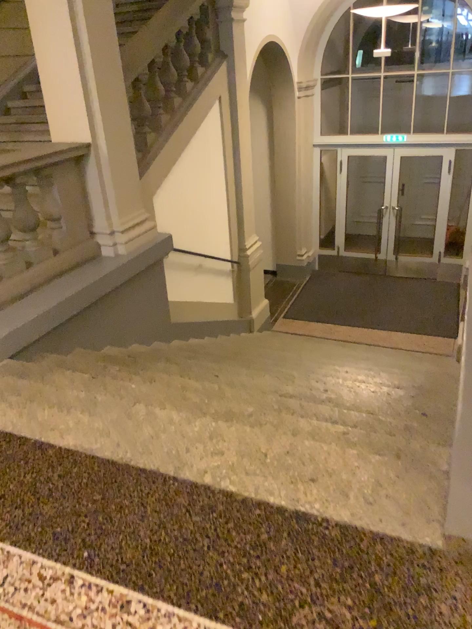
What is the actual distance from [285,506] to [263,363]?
2.24 metres

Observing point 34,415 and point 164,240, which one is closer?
point 34,415

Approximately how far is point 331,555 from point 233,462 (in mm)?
525

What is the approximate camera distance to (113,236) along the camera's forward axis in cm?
434

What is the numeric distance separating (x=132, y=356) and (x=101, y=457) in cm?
178

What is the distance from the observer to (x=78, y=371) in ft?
9.28

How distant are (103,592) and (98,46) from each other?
3617 mm

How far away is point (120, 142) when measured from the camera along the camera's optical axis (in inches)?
166

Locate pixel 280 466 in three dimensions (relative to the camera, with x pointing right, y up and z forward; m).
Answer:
(0.17, -0.59, 1.96)

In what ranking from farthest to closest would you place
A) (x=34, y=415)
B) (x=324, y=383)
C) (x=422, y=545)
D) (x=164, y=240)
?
(x=164, y=240) > (x=324, y=383) > (x=34, y=415) > (x=422, y=545)

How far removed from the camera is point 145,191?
4.51 m

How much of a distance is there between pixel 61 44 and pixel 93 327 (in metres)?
2.06

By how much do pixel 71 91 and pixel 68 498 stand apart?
10.2 ft

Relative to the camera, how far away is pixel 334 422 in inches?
99.2

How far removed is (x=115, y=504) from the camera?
1.84 m

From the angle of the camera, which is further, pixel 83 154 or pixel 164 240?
pixel 164 240

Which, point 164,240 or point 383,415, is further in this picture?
point 164,240

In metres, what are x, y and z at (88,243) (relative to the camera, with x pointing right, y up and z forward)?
(-1.17, 0.51, 4.19)

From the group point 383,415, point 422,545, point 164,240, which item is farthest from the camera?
point 164,240

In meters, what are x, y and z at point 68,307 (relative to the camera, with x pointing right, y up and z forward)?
(-1.14, 0.00, 3.60)

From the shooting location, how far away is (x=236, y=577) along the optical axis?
1.55 meters

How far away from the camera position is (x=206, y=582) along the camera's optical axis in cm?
154

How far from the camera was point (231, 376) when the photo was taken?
339cm
